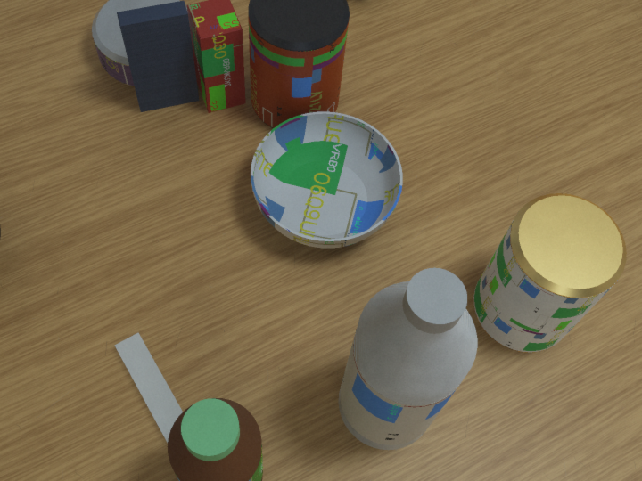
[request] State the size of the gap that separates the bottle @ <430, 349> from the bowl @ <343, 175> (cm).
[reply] 7.6
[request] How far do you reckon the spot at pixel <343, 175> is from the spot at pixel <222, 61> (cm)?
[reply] 12.9
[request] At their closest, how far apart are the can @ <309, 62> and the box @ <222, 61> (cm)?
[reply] 0.5
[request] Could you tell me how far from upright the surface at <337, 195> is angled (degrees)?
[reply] 90
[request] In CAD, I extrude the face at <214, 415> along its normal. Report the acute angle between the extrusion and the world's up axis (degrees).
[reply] 0
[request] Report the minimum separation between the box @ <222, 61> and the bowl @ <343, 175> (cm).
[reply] 5.7
